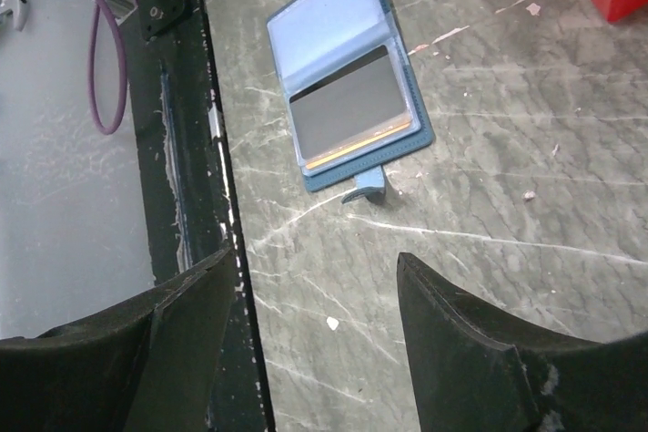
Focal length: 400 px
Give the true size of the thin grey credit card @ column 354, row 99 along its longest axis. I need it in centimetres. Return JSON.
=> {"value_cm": 8.5}
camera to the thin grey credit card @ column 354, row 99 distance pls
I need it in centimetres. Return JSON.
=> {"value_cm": 28.0}
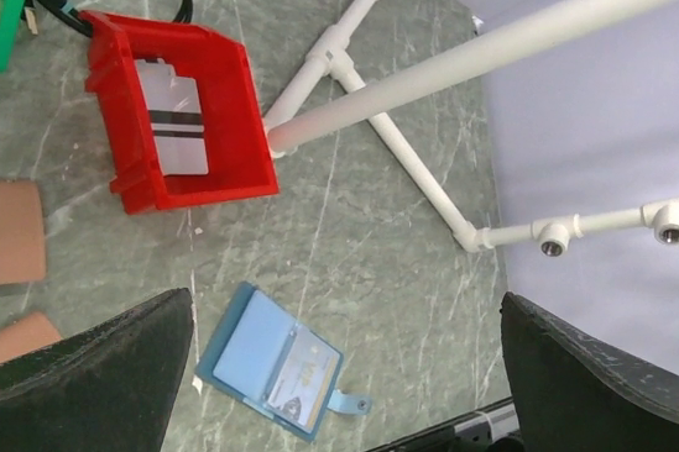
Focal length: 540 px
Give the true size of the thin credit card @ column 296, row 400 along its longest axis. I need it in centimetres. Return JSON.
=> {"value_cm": 9.2}
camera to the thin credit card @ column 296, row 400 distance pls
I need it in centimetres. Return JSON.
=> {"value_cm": 55.2}
